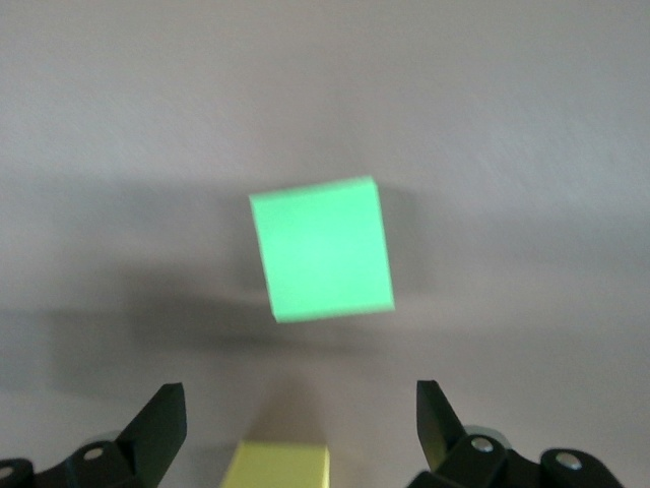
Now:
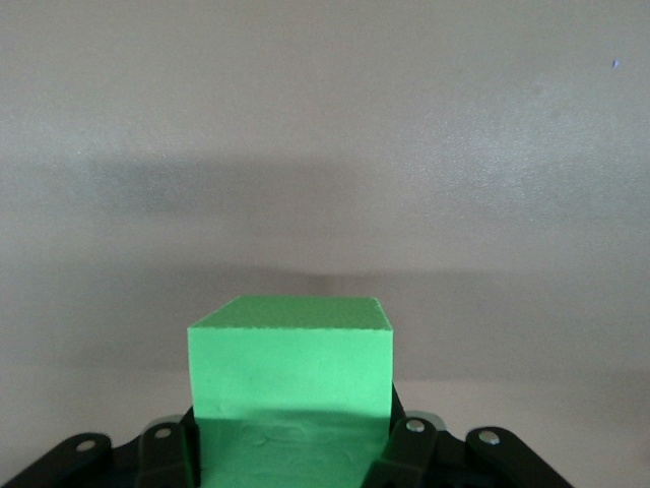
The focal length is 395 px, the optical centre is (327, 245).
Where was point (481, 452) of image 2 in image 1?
on the gripper
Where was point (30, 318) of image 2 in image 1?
[243, 188]
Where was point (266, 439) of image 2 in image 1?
out of view
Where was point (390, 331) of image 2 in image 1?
moved
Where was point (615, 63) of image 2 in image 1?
out of view
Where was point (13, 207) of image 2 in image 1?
[245, 78]
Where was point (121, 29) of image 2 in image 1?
out of view
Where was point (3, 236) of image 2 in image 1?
[230, 106]
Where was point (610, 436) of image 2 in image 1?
out of view
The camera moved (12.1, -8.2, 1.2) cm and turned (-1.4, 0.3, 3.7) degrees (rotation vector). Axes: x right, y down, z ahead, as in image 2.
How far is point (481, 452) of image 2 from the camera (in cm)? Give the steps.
Same point in image 1: it moves with the camera, so can't triangulate
Estimated depth ≈ 9.9 cm
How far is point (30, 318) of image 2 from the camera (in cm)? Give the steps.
Same point in image 1: (243, 188)
Lens distortion: small
Without the rotation = (243, 188) rotated by (1.4, -0.3, -3.7) degrees = (237, 184)
Disparity in x = 237 - 30 = 207 px
Pixels from centre = 237 - 327 = -90 px
Depth = (focal length · move right - pixels from centre · move ahead) / disparity = (395 · 12.1 - (-90) · 1.2) / 207 = (4779.5 - (-108)) / 207 = 4887.5 / 207 = 23.6 cm
